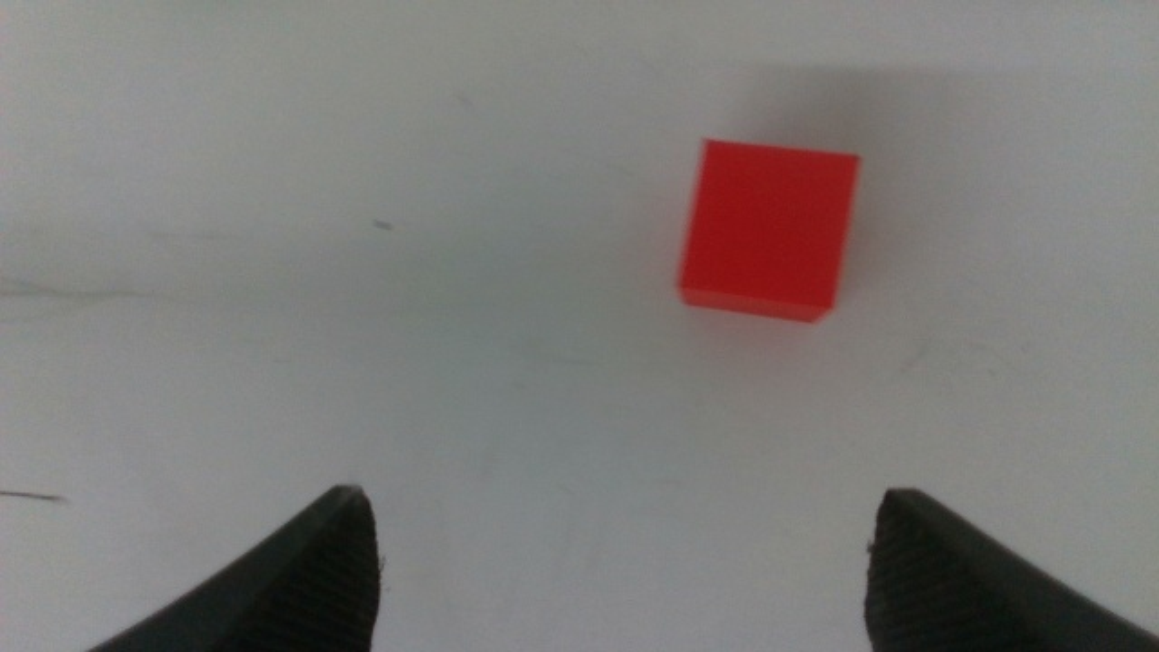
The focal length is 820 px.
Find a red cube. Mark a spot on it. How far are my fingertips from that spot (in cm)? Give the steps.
Where the fingertips would meet: at (625, 543), depth ≈ 11.9 cm
Red cube: at (774, 192), depth ≈ 25.8 cm
Ahead = object depth - fingertip depth = 25.8 - 11.9 = 13.9 cm
Right of the fingertips ≈ 5.4 cm
Down from the fingertips ≈ -7.3 cm
Total distance = √(ahead² + right² + down²) = √(13.9² + 5.4² + (-7.3)²) = 16.6 cm
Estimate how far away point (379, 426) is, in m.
0.321
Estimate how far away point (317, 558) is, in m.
0.094
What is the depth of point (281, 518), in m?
0.325
